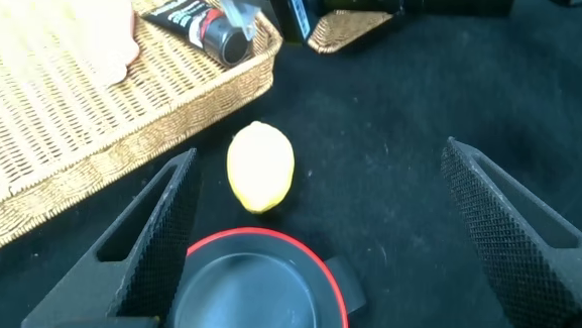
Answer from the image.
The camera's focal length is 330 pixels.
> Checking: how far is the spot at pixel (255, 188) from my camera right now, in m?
0.29
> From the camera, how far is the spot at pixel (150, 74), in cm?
37
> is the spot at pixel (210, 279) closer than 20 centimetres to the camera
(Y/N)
N.
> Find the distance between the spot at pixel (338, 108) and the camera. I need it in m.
0.40
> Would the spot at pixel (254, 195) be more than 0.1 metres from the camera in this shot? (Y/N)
Y.
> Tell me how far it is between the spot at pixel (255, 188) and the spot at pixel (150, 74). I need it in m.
0.19
